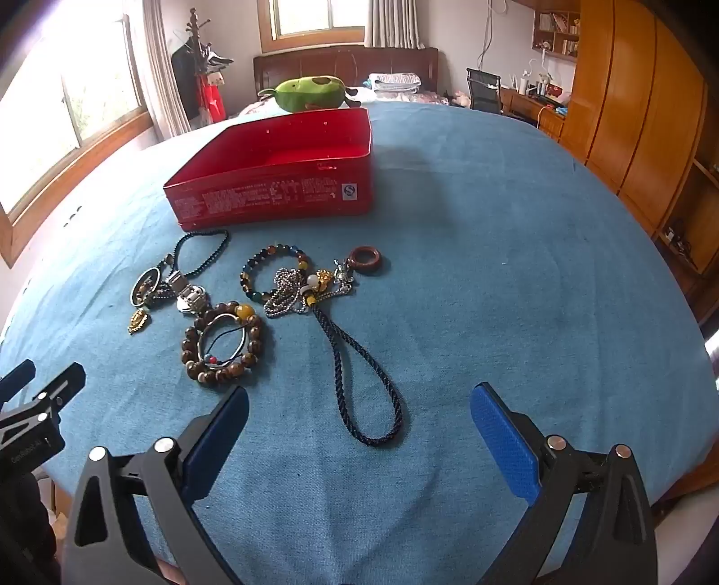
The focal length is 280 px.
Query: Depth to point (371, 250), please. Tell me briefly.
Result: Point (371, 250) appears at a camera distance of 9.7 in.
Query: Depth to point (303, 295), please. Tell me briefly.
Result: Point (303, 295) appears at a camera distance of 8.5 in.
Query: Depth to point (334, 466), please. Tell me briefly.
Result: Point (334, 466) appears at a camera distance of 5.9 in.
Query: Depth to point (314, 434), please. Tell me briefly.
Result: Point (314, 434) appears at a camera distance of 6.4 in.
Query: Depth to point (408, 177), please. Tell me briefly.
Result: Point (408, 177) appears at a camera distance of 13.4 in.
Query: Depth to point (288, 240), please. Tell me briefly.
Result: Point (288, 240) appears at a camera distance of 10.6 in.
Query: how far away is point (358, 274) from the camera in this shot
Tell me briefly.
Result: The camera sees point (358, 274) at a depth of 9.4 in.
